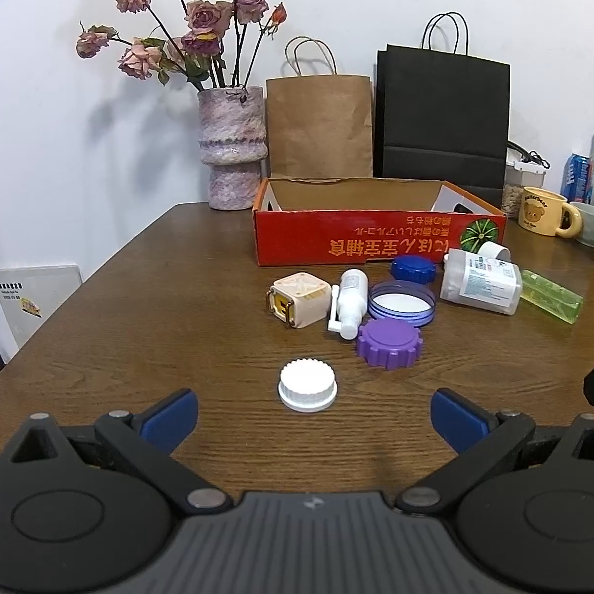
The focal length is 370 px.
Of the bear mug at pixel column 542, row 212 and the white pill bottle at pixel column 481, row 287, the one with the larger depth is the bear mug.
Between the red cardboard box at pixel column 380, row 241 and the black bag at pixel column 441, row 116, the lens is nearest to the red cardboard box.
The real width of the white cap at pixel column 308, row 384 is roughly 4.1 centimetres.
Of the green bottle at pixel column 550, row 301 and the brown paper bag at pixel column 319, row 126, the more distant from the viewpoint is the brown paper bag.
